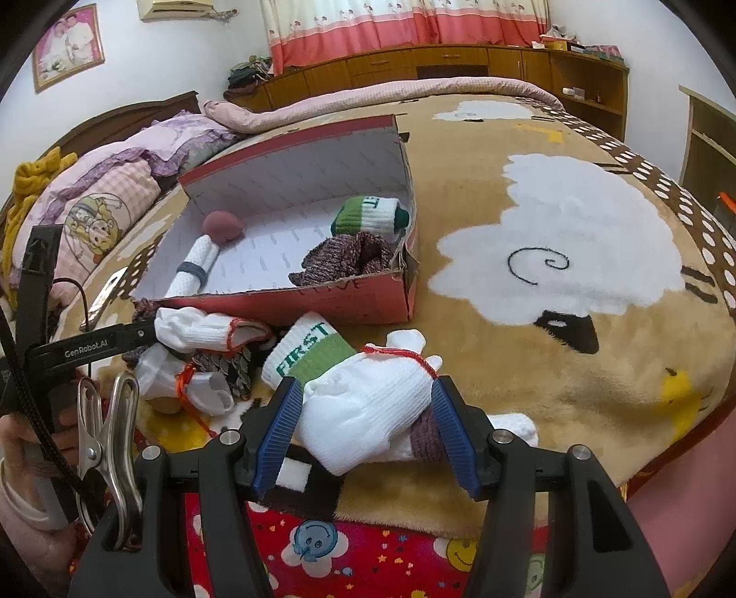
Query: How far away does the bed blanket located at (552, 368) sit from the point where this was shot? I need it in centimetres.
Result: Roughly 14 cm.
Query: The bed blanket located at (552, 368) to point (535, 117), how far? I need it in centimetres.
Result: Roughly 70 cm.
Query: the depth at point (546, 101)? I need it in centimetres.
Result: Roughly 74 cm.
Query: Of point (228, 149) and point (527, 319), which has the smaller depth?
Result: Point (527, 319).
